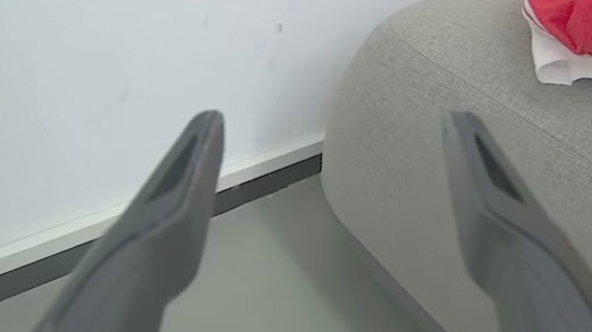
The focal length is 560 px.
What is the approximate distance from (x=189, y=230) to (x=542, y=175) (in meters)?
0.361

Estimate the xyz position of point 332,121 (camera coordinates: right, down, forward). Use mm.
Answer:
(39, -46, 558)

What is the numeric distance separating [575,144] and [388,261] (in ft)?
0.727

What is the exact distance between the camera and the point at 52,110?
521mm

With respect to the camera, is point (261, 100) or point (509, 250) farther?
point (261, 100)

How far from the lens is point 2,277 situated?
0.596 meters

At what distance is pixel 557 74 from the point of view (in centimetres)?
41.2

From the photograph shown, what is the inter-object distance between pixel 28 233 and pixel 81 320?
0.572 m

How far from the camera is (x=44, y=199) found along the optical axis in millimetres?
573

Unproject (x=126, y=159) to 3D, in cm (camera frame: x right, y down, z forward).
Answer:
(-18.1, -0.8, 60.2)

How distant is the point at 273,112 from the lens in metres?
0.687

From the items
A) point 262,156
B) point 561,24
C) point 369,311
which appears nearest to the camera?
point 561,24

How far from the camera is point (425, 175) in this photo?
0.469 metres

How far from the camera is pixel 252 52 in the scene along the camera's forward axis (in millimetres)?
614

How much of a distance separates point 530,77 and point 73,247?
498 millimetres

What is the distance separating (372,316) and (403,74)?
30.1cm

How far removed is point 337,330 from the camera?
0.625 metres

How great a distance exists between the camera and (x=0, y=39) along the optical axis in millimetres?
458

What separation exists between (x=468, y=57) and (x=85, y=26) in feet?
1.118

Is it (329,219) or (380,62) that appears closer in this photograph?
(380,62)

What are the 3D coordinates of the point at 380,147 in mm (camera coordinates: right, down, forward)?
(80, -17, 506)

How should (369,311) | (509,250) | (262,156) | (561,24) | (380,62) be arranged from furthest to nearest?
(262,156) → (369,311) → (380,62) → (561,24) → (509,250)

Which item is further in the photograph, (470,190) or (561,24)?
(561,24)
